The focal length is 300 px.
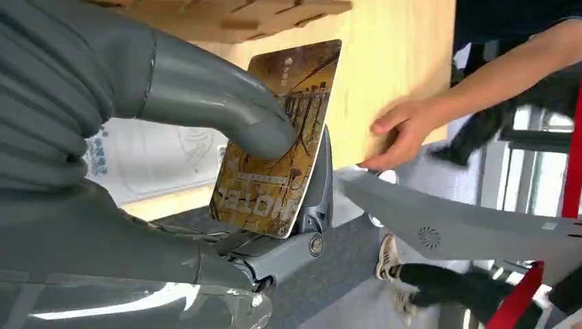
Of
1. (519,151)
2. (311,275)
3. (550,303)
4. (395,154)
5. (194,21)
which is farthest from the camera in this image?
(519,151)

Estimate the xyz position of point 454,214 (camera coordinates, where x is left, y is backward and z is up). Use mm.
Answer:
(-596, -1080, -176)

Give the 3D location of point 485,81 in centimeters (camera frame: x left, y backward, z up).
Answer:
(-29.7, -45.1, 13.2)

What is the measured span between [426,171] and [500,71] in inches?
65.51

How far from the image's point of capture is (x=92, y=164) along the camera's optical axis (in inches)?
7.09

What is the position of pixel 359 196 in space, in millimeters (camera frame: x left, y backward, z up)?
(-311, -1369, -136)

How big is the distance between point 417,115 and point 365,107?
0.081m

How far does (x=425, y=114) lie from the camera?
1.368 ft

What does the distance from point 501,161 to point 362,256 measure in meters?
1.856

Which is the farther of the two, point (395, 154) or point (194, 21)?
point (395, 154)

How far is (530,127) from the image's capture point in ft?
8.985

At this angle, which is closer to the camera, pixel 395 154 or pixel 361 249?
pixel 395 154

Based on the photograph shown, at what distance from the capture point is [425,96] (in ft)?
1.630

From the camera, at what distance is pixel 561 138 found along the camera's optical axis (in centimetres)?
235.7

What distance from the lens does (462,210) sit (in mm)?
1103

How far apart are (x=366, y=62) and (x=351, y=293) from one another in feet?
5.440

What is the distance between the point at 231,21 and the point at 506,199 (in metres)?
3.476

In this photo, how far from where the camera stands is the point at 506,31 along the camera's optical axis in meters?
0.698

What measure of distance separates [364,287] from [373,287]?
11.4cm

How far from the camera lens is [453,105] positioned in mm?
431

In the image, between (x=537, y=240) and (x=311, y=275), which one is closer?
(x=537, y=240)

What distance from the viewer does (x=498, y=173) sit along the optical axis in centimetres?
271.3

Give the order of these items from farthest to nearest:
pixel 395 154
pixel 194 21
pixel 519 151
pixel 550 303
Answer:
pixel 519 151
pixel 550 303
pixel 395 154
pixel 194 21
